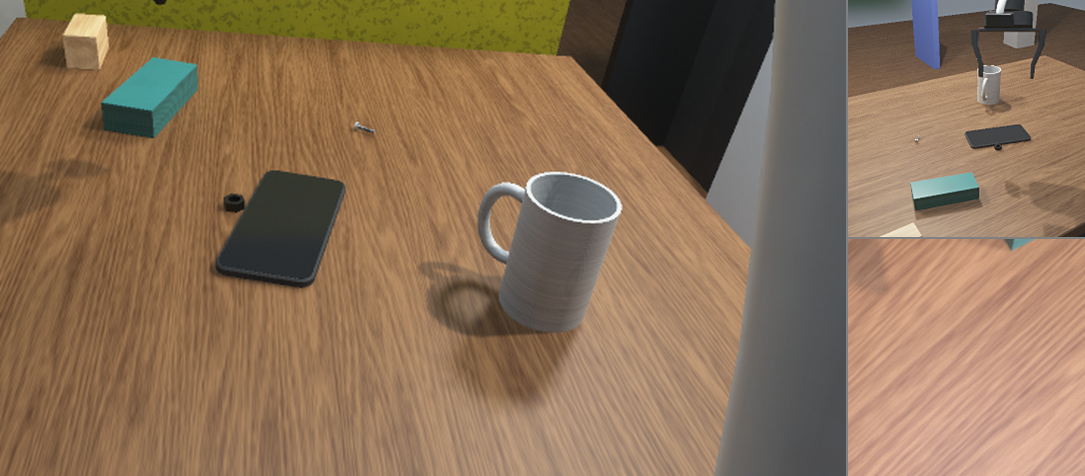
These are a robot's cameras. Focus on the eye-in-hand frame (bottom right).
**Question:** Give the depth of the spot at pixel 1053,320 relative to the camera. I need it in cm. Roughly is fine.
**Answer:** 30

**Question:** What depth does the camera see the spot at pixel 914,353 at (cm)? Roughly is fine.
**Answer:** 30

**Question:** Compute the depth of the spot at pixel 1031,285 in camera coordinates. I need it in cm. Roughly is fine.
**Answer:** 31

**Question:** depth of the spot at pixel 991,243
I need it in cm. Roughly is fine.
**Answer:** 31

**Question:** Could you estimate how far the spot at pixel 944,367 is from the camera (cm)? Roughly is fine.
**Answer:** 30

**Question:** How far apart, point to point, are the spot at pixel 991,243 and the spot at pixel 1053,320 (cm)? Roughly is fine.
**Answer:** 5

